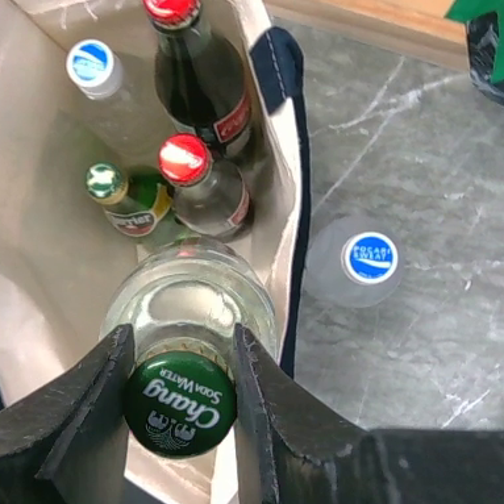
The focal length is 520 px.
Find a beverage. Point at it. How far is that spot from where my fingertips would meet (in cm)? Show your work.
Where the fingertips would meet: at (182, 338), depth: about 14.9 cm
Beverage: at (200, 79), depth: about 30.5 cm
Ahead = object depth - fingertip depth = 30.5 - 14.9 = 15.6 cm
Right of the fingertips: about 0.5 cm
Down from the fingertips: about -13.3 cm
Straight-line distance = sqrt(ahead^2 + right^2 + down^2) = sqrt(15.6^2 + 0.5^2 + (-13.3)^2) = 20.5 cm
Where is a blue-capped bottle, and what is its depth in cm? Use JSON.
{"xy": [121, 108], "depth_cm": 35.7}
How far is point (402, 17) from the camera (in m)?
0.447
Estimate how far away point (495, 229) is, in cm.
48.2
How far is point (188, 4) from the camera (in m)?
0.239
